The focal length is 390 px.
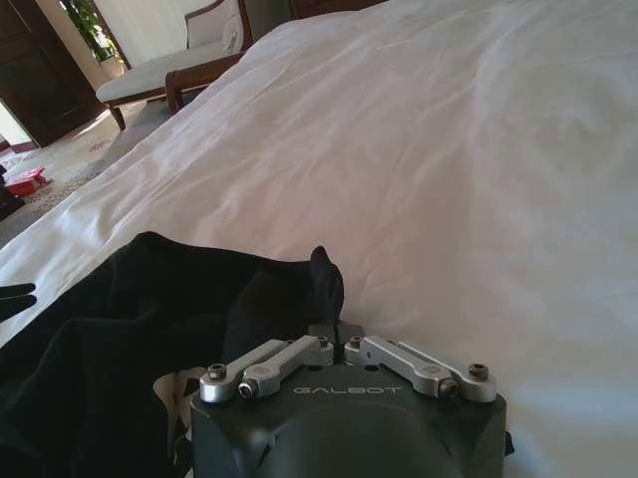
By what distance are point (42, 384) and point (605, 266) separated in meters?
0.342

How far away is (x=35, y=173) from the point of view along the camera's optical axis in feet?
9.475

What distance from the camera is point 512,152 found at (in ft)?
1.181

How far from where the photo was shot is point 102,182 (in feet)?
2.175

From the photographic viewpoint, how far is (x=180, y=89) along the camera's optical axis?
1.549 metres

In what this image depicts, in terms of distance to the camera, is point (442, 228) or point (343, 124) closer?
point (442, 228)

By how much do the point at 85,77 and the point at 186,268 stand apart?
195.34 inches

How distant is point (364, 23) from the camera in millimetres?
921

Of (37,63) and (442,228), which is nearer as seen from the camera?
(442,228)

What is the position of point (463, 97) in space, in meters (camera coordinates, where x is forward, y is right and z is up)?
(0.476, 0.182, 0.179)

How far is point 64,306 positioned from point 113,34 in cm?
429.9

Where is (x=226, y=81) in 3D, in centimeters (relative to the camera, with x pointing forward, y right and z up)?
(97.2, -22.0, 40.4)

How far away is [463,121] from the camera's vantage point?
1.410ft

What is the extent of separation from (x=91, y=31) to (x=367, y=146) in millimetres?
5520

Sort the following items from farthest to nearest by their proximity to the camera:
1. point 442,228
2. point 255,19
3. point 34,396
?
point 255,19, point 442,228, point 34,396

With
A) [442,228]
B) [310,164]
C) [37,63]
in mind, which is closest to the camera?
[442,228]

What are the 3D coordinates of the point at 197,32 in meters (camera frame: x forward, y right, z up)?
(3.262, -0.984, 1.773)

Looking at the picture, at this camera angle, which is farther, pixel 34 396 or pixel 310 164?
pixel 310 164

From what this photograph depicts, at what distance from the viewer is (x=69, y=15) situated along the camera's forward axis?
4.236 metres

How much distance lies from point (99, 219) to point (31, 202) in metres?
2.806

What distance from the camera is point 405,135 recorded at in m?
0.450

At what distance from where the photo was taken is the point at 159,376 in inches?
9.63

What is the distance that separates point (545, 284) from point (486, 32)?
54.0 centimetres
